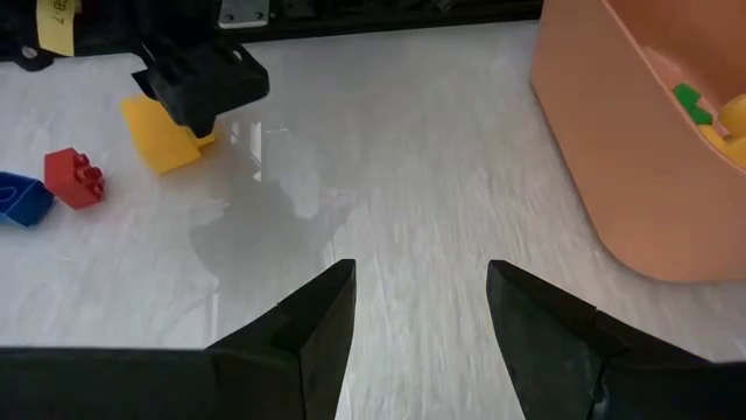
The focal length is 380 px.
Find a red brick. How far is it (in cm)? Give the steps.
Location: (76, 179)
Endpoints: (55, 196), (89, 160)
Span in pixels = √((89 - 55)² + (196 - 160)²) = 50 px
Actual span ≈ 3.5 cm
Depth = focal length · actual span / span in pixels = 380 · 3.5 / 50 = 26.6 cm
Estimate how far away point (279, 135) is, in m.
0.330
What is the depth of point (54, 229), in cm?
28.3
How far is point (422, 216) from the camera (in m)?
0.287
